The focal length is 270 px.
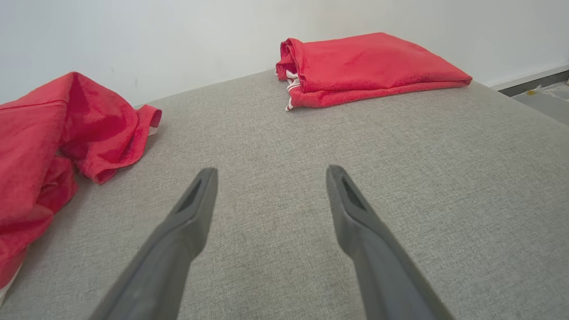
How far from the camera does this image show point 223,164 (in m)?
0.255

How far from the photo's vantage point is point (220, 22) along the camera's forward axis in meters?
0.562

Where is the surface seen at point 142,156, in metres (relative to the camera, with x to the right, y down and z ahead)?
(-0.150, -0.004, 0.284)

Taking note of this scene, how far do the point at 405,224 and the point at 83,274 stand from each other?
0.753ft

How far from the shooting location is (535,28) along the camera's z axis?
0.747m

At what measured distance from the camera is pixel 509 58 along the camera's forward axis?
77.7 centimetres

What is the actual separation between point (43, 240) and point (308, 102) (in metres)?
0.275

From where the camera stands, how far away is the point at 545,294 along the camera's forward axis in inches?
5.58

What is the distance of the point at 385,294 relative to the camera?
0.063 metres

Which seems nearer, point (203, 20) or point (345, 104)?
point (345, 104)

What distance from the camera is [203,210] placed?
0.090 metres

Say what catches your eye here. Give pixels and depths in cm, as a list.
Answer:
- white wall (203,1): 53.7 cm
- folded garment (364,66): 33.8 cm
- crumpled garment (9,168): 18.8 cm

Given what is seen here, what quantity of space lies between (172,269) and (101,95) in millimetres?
280

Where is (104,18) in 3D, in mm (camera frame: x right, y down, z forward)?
(-343, -269, 509)

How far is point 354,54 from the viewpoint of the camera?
1.151 feet

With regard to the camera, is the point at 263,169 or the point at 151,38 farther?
the point at 151,38

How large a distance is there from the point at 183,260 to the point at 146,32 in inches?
23.46
